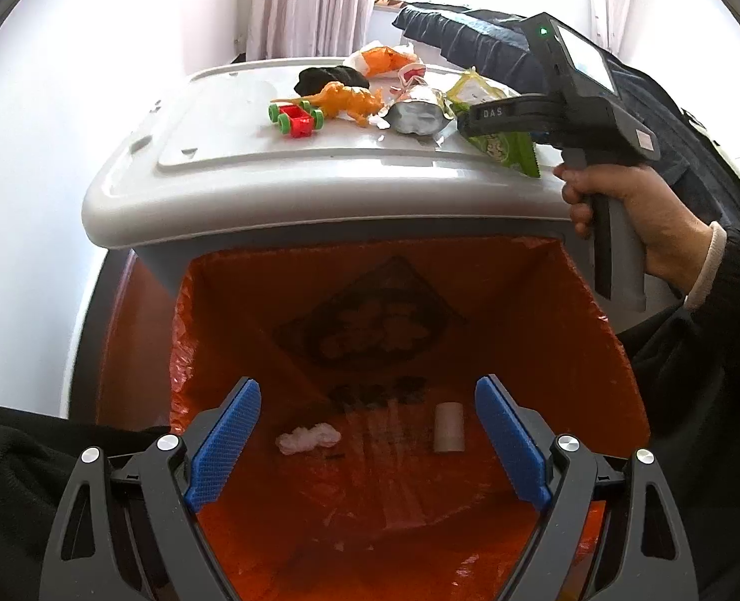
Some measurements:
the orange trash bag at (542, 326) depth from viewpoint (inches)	12
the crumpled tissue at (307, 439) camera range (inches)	15
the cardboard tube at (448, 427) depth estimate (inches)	16
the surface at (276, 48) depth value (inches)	55
